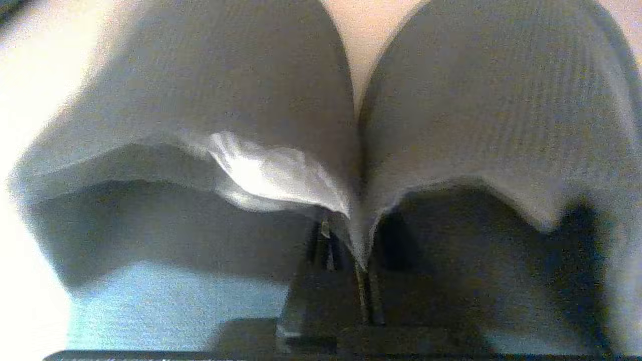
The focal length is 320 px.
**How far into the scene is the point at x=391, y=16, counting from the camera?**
16.5 cm

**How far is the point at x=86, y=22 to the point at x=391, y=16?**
16.0 cm

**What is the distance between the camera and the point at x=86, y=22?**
16.7 cm

